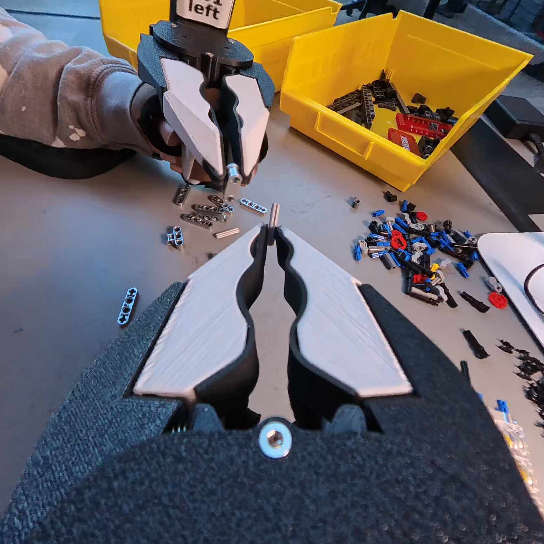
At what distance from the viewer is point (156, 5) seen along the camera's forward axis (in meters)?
0.41

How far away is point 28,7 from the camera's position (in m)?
2.20

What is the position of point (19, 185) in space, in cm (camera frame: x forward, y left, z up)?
(28.3, 25.2, 8.8)

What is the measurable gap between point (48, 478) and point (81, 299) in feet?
0.68

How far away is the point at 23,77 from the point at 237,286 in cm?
33.2

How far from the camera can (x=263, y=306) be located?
9.43 inches

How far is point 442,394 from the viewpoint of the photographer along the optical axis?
0.211ft

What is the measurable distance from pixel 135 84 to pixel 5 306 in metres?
0.21

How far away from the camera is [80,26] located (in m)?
2.11

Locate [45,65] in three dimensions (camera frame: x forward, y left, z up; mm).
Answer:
(257, 211, 194)

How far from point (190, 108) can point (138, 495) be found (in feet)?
0.55

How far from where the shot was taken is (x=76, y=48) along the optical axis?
0.27 meters

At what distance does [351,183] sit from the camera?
1.123ft

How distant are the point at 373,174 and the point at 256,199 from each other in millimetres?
160

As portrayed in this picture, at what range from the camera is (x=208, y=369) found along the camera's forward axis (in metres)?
0.07

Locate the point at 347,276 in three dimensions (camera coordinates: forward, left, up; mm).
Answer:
(100, -27, -1)

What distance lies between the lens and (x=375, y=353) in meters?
0.07

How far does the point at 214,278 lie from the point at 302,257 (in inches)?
1.37

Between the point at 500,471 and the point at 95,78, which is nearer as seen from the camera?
the point at 500,471

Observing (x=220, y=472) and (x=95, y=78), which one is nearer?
(x=220, y=472)
